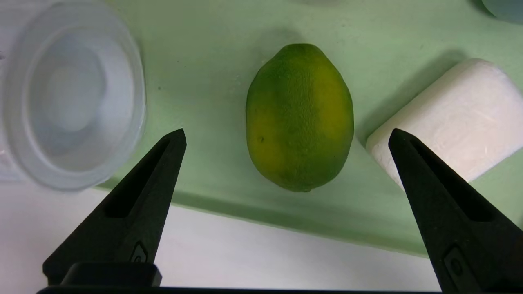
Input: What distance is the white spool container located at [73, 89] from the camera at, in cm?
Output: approximately 14.7 cm
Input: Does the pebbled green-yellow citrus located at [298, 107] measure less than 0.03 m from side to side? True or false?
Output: false
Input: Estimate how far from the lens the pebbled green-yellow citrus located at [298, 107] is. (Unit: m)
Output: approximately 0.128 m
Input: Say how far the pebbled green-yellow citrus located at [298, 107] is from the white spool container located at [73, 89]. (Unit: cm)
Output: approximately 12.5 cm
